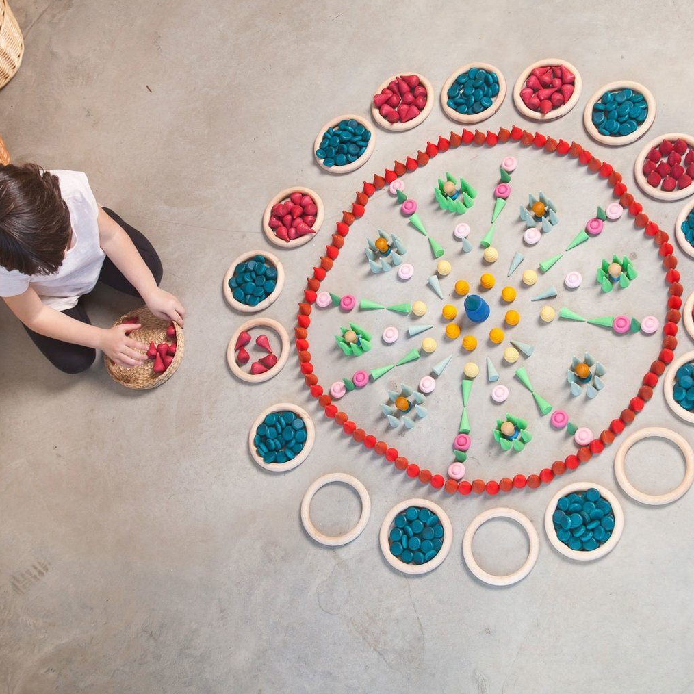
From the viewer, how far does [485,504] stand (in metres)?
1.41

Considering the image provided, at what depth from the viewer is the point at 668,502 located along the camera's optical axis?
4.35ft

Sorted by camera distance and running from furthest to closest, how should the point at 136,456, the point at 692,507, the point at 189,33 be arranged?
the point at 189,33, the point at 136,456, the point at 692,507

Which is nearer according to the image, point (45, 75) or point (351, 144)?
point (351, 144)

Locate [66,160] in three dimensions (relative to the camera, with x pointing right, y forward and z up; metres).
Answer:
(-0.77, 1.92, 0.51)

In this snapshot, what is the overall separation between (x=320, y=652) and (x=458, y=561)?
33 centimetres

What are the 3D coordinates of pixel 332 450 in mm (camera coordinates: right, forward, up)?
(-31, 1516, -224)

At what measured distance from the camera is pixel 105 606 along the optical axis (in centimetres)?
151

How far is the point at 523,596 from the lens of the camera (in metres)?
1.34

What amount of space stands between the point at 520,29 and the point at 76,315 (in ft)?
4.17

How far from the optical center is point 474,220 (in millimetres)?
1597

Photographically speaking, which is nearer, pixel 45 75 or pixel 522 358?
pixel 522 358

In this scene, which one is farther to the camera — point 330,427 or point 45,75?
point 45,75

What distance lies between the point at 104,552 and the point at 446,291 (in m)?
0.96

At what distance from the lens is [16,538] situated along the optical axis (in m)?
1.60

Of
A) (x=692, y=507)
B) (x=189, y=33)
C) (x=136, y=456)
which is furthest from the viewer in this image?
(x=189, y=33)

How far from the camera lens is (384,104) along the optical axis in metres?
1.71

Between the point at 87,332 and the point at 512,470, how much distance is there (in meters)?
0.95

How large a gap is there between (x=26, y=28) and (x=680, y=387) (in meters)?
2.04

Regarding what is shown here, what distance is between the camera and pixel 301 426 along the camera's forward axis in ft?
4.98

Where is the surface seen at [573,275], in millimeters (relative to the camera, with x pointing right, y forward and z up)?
(483, 1489, 153)

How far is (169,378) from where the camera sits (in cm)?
164

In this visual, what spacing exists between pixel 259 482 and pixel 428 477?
374 millimetres
